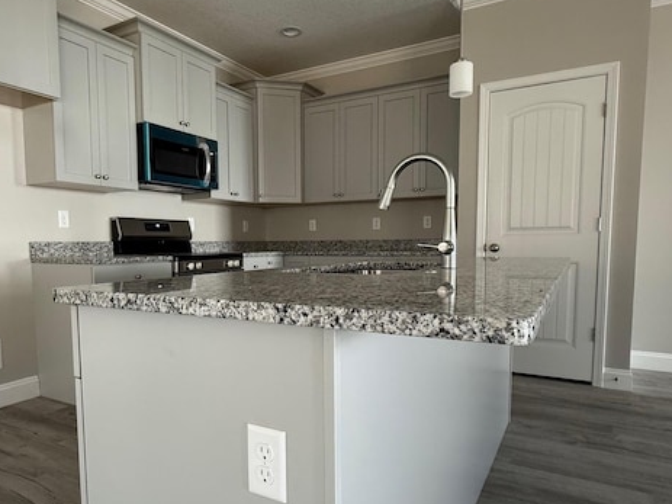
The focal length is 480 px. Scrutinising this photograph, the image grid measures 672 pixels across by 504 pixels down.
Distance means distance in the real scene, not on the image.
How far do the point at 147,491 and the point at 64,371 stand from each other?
7.22 feet

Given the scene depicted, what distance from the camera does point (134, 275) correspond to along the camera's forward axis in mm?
2820

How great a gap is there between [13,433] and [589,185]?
143 inches

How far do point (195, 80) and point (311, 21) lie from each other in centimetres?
99

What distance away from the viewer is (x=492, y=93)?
3.46 meters

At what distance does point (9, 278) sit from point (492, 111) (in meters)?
3.29

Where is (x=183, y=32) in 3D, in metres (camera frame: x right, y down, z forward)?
(-1.23, -1.74, 3.86)

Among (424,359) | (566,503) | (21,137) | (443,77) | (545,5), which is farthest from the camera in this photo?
(443,77)

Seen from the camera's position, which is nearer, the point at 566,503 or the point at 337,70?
the point at 566,503

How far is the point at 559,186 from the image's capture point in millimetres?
3308

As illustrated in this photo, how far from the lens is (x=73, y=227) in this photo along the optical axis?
3070mm

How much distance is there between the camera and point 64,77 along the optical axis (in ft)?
9.02

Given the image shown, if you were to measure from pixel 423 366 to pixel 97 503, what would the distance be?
760mm

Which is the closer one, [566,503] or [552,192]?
[566,503]

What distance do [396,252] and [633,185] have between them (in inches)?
72.6

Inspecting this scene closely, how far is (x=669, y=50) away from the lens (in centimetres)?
352

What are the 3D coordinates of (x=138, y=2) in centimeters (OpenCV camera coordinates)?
(-138, -173, 334)

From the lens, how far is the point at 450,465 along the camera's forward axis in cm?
135

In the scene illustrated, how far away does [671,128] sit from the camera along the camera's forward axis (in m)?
3.53

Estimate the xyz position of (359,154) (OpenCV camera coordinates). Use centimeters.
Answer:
(19, -86, 440)

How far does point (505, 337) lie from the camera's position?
542 millimetres

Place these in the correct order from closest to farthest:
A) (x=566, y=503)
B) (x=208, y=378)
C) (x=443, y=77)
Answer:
(x=208, y=378)
(x=566, y=503)
(x=443, y=77)

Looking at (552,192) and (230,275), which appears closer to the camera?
(230,275)
